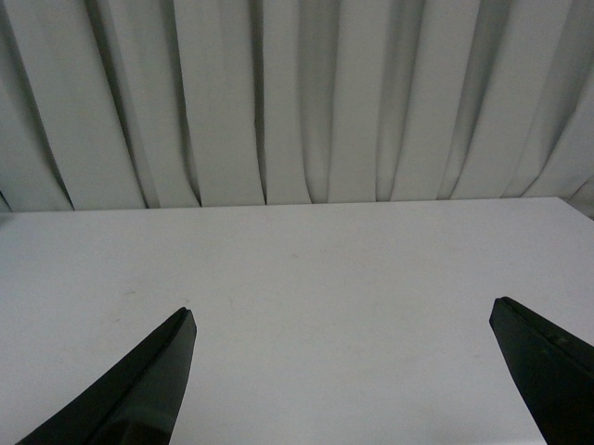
Checking: how far is point <147, 146> from my camera right now?
Along the camera's viewing axis, point <147, 146> is 59.9 cm out.

Where along the depth axis is point <14, 320>, counting from the camera?
The distance from the camera to point <14, 320> is 47.4 cm.

For this image, determine the depth of point <371, 274>.
Point <371, 274> is at a depth of 55.5 cm.

What is the distance between the camera and point <562, 131>?
The z-distance from the camera to point <562, 131> is 61.9 cm.

Point <578, 108> from point <371, 274>, distance?
distance from point <578, 108> to point <371, 274> is roughly 43.0 cm

What is the depth value of point <578, 108>?
By my estimate, point <578, 108> is 58.7 cm from the camera.

